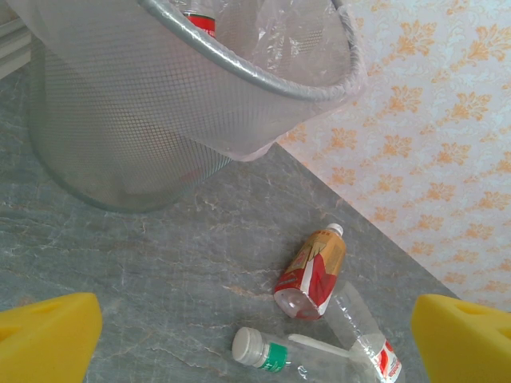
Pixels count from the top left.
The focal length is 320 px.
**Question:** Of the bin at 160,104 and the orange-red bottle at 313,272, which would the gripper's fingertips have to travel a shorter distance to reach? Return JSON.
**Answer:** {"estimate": "bin"}

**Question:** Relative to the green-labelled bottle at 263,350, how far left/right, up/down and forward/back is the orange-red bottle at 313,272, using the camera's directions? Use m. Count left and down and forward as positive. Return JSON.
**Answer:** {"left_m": -0.073, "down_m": -0.074, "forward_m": 0.074}

